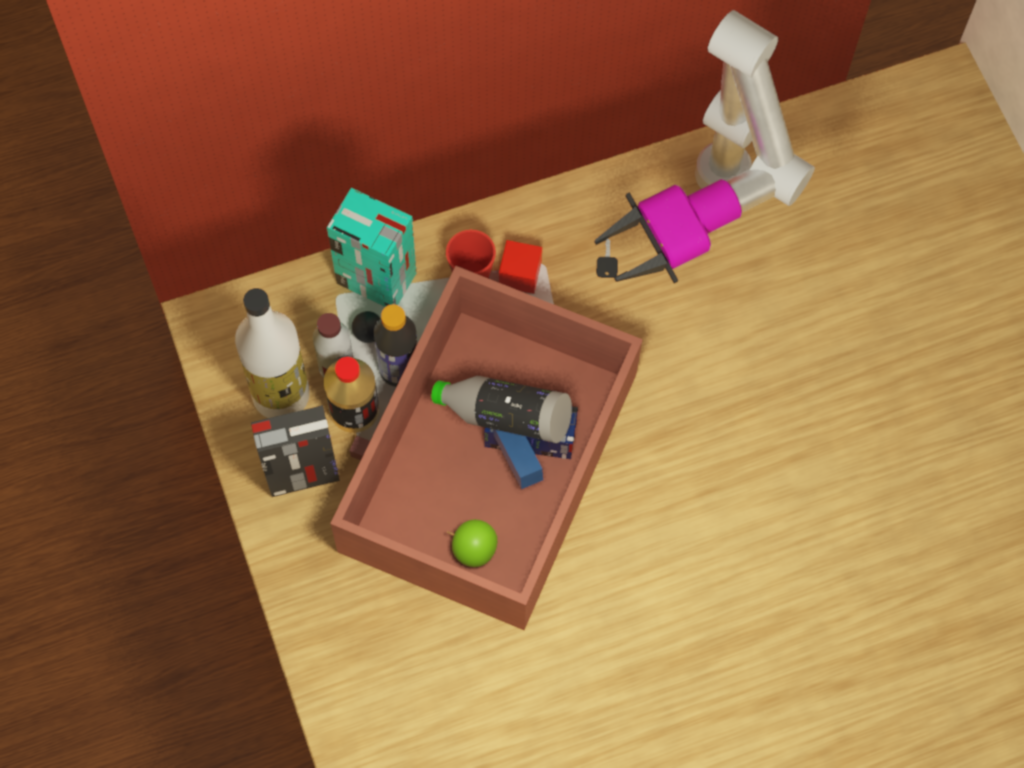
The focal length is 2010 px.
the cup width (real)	0.2ft.
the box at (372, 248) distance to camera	8.3ft.
